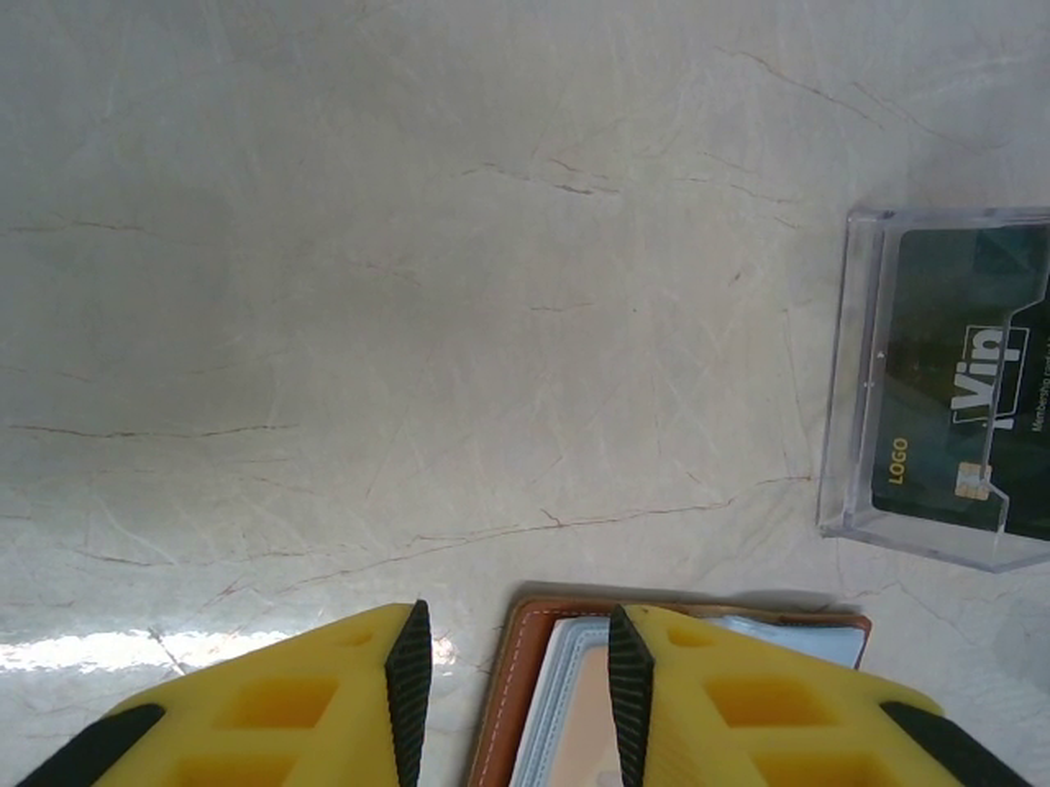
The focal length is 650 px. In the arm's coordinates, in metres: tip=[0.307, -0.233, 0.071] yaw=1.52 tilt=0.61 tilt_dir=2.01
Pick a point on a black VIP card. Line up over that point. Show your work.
Black VIP card: pixel (963, 279)
Going straight down, the gripper lands at: (386, 523)
Gap right in the picture ≈ 0.162 m
Gap up in the picture ≈ 0.051 m
Picture right, in the arm's axes = (cos(yaw), sin(yaw)) = (cos(1.52), sin(1.52)) = (0.051, 0.999)
Picture up, in the arm's axes = (-sin(yaw), cos(yaw)) = (-0.999, 0.051)
Move = gap right × picture right + gap up × picture up = 0.162 × (0.051, 0.999) + 0.051 × (-0.999, 0.051) = (-0.043, 0.164) m
New position = tip + move = (0.307, -0.233) + (-0.043, 0.164) = (0.264, -0.069) m
Distance to move = √((-0.043)² + 0.164²) = 0.170 m
Already lined up (within 0.02 m)? 0.170 ≥ 0.02, so no
